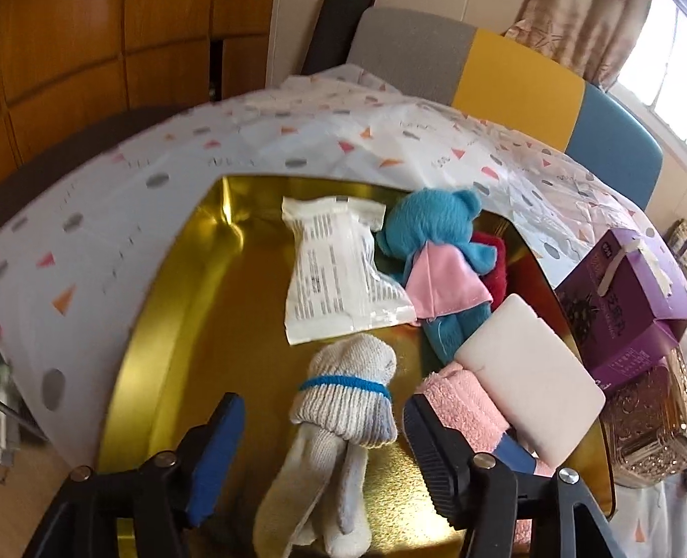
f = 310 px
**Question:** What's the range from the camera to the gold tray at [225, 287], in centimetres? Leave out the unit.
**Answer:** 22.2

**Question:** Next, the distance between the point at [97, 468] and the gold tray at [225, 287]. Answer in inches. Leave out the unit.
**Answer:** 6.3

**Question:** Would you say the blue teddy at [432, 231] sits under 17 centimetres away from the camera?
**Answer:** no

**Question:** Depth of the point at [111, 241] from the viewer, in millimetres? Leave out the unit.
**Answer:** 241

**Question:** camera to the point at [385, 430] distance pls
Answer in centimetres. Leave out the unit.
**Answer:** 12.5

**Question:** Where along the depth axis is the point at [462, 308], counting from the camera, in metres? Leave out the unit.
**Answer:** 0.199

